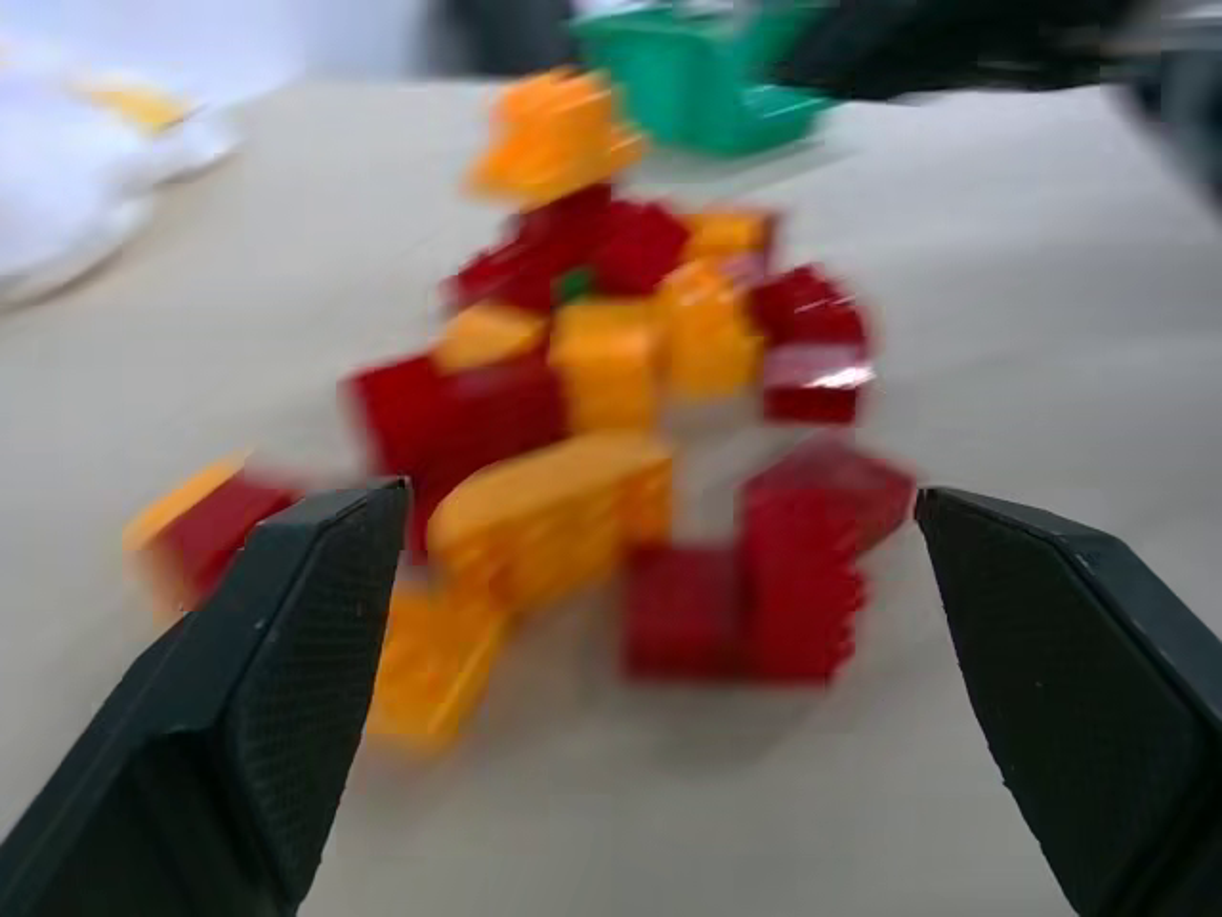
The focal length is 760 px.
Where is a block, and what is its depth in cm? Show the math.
Location: (537, 526)
Edges: (440, 572), (671, 465)
Size in the image = sqrt((671 - 440)^2 + (572 - 465)^2) = 255 px
True size: about 6.3 cm
Distance = focal length * true size / size in the image = 760 * 6.3 / 255 = 18.8 cm
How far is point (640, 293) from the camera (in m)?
0.275
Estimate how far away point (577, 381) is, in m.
0.240
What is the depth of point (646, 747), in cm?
16.7
